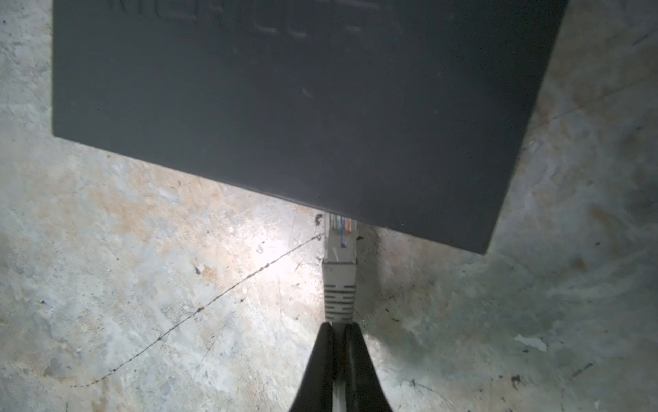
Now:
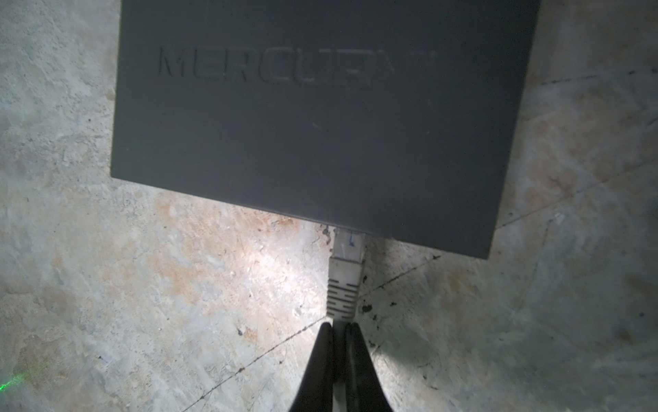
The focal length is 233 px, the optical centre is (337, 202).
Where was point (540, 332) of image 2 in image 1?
[501, 262]
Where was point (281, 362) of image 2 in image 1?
[242, 300]
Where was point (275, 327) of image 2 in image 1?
[236, 264]
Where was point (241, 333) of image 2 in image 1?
[199, 271]
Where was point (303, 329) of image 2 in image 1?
[266, 265]
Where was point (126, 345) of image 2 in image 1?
[72, 288]
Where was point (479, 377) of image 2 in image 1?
[439, 308]
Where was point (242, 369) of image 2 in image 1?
[201, 308]
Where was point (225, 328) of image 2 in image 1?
[181, 267]
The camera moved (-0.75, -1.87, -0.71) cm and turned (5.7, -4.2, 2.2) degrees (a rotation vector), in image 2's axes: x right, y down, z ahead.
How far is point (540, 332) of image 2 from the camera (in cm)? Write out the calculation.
Match in image 1: (501, 262)
Lens distortion: small, but non-square pixels can throw off triangulation
Depth by eye ≈ 8.8 cm
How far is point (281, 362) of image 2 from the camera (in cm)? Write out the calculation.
Match in image 1: (242, 300)
Lens distortion: small, but non-square pixels can throw off triangulation
Depth by eye ≈ 11.7 cm
